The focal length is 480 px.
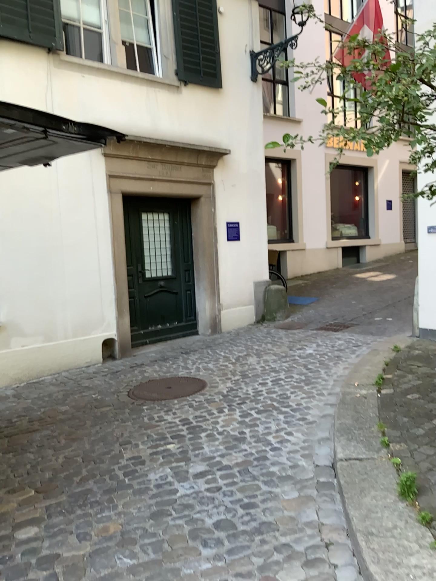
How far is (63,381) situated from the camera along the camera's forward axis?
4.95m

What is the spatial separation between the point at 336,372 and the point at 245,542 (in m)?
2.56

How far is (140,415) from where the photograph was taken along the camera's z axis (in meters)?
3.78

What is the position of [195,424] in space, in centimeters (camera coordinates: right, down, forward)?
(-17, 99, 352)

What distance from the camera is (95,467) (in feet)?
9.66

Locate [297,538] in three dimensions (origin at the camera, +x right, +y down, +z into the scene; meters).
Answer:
(0.35, 1.11, 2.16)

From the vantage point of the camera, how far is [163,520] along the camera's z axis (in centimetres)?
234

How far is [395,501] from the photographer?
2221 mm

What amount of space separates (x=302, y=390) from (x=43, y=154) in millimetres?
2718

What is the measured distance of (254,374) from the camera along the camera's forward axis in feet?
15.3

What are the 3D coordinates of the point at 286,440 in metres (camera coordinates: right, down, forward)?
(0.44, 1.00, 3.18)

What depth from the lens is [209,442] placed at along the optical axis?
3201 millimetres

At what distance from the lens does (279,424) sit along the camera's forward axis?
3443mm

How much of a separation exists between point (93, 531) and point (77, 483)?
524 millimetres

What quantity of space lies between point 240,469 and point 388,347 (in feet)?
8.94

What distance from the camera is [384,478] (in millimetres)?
2438

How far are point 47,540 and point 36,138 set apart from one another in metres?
2.10
